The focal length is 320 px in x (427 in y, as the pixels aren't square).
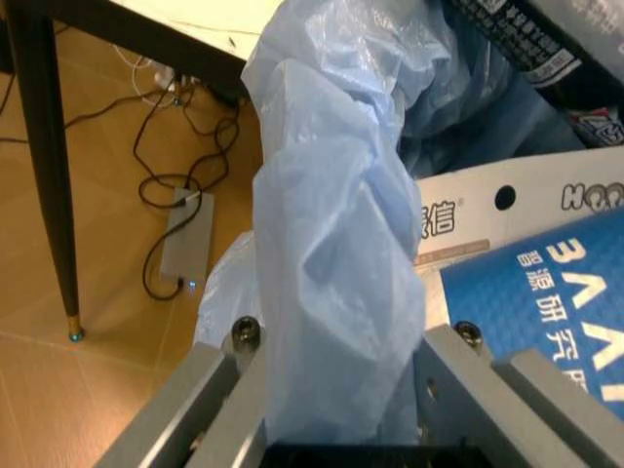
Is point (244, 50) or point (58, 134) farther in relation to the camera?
point (58, 134)

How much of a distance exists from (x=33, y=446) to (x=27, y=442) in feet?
0.05

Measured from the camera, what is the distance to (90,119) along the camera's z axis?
3.734 ft

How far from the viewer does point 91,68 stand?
4.047 ft

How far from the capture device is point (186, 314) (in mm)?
963

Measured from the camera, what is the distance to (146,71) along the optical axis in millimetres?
1306

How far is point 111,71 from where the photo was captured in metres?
1.26

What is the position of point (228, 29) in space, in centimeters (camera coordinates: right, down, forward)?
(-8.2, -15.5, 31.9)

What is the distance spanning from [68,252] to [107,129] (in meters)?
0.63

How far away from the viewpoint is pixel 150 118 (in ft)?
4.02

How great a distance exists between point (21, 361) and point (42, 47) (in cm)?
70.2

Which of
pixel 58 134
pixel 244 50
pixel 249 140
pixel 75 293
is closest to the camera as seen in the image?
pixel 244 50

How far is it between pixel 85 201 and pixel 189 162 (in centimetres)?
34.8

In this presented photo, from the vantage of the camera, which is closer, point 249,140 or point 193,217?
point 193,217

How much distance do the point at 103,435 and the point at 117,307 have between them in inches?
10.07

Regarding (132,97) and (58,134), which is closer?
(58,134)

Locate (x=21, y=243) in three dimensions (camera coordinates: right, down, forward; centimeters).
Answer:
(-82.2, 1.7, 90.2)

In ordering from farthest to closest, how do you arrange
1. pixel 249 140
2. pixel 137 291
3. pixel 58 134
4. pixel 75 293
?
pixel 249 140
pixel 137 291
pixel 75 293
pixel 58 134

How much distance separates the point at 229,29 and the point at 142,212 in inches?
34.69

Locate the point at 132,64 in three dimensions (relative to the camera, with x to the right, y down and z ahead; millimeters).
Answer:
(-729, -524, 1299)

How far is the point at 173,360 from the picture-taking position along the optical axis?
896mm

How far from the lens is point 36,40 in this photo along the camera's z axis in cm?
36.8

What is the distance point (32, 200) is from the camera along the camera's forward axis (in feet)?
3.15
